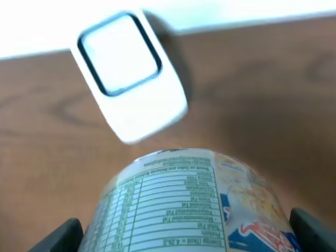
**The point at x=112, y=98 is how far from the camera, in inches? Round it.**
12 in

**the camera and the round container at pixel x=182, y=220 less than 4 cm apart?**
No

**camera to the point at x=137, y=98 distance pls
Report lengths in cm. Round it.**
29 cm

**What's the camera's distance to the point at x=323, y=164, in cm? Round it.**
29 cm

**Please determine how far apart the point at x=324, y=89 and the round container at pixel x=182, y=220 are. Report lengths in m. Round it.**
0.33 m

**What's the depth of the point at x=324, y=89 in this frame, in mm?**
329 mm

